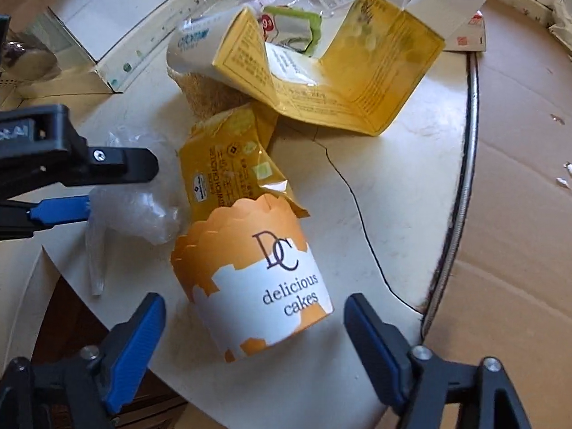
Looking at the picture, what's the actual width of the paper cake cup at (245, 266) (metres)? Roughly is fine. About 0.05 m
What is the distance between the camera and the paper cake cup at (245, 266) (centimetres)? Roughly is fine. About 9 cm
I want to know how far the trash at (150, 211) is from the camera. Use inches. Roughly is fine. About 6 in
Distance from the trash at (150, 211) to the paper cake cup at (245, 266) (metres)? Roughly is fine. About 0.08 m
